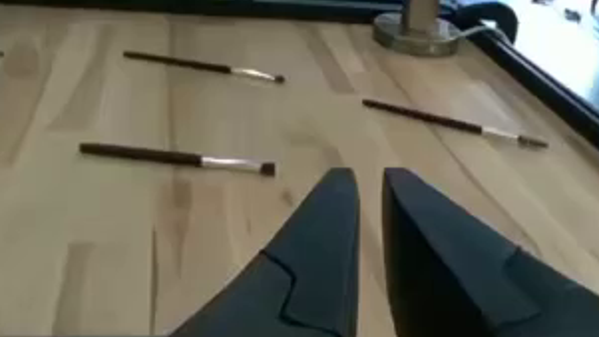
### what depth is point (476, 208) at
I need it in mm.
439

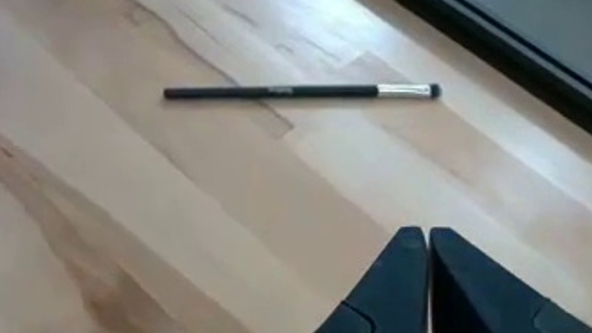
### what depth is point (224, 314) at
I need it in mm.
218

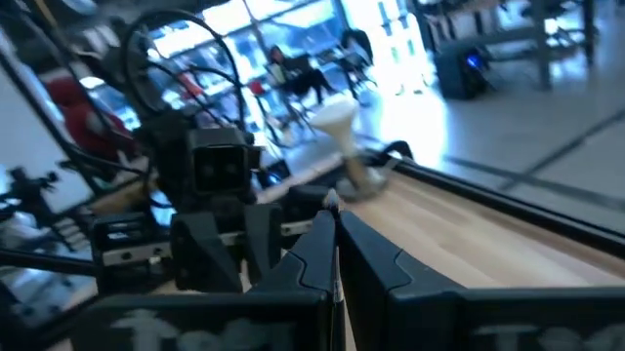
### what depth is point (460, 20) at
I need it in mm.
3480

